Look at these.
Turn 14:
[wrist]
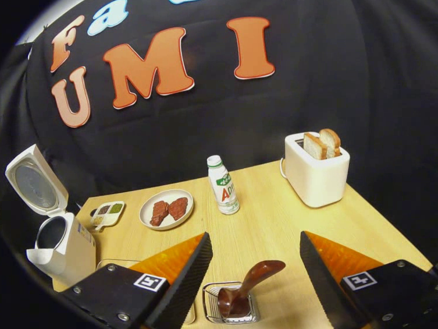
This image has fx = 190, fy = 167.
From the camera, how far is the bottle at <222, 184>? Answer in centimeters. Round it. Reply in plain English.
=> About 49 centimeters from the camera.
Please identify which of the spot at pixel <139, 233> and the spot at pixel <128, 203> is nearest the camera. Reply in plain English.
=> Going with the spot at pixel <139, 233>.
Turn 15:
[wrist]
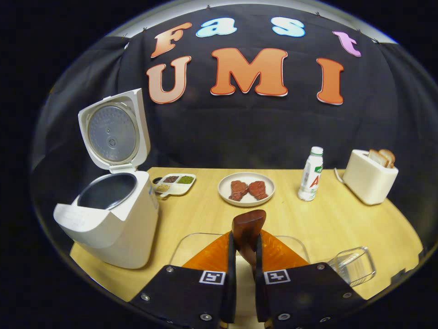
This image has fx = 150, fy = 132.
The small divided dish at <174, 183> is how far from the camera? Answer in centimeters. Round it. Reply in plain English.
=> 62 centimeters from the camera.
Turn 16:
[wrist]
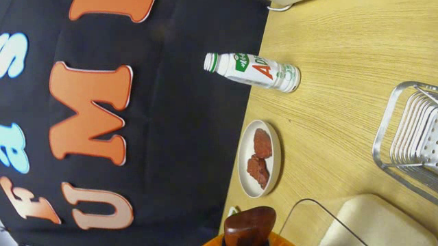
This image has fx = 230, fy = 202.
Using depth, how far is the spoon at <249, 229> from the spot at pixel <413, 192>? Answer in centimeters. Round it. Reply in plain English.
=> I'd say 21 centimeters.
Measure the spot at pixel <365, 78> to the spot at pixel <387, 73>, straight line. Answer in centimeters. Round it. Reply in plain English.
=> About 4 centimeters.
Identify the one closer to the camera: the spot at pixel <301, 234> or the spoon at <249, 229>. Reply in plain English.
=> Should be the spoon at <249, 229>.
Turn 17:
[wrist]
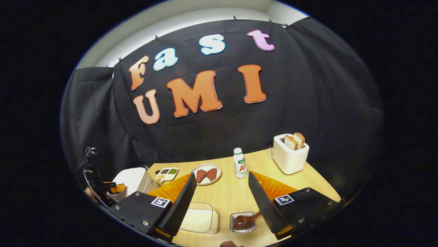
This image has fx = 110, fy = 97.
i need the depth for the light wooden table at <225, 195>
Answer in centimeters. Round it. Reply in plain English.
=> Roughly 41 centimeters from the viewpoint.
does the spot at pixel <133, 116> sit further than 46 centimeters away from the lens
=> Yes.
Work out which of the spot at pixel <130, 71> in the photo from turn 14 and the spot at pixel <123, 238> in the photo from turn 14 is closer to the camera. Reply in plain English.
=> Looks like the spot at pixel <123, 238> in the photo from turn 14.
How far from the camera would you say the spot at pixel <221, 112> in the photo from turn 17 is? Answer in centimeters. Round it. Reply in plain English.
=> The spot at pixel <221, 112> in the photo from turn 17 sits about 77 centimeters away.
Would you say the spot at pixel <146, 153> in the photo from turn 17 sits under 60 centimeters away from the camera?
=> No.
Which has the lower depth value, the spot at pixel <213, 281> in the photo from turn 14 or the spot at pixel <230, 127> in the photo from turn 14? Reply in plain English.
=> The spot at pixel <213, 281> in the photo from turn 14 is nearer.
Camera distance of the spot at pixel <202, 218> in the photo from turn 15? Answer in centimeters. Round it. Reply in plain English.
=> Depth: 41 centimeters.
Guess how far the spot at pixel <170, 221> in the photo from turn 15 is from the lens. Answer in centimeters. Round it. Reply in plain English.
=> Somewhere near 40 centimeters.
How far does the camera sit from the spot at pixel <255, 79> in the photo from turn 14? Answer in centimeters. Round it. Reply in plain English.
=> Estimated at 65 centimeters.
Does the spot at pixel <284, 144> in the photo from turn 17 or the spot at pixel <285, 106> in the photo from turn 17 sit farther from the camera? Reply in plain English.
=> The farther one is the spot at pixel <285, 106> in the photo from turn 17.
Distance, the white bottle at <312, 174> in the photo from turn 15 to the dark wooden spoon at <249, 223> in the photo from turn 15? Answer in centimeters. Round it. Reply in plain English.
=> Roughly 37 centimeters.
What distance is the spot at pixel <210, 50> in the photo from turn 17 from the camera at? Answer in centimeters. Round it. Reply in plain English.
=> Somewhere near 63 centimeters.
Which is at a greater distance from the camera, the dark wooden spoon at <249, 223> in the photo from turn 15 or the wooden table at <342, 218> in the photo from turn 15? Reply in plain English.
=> That's the wooden table.
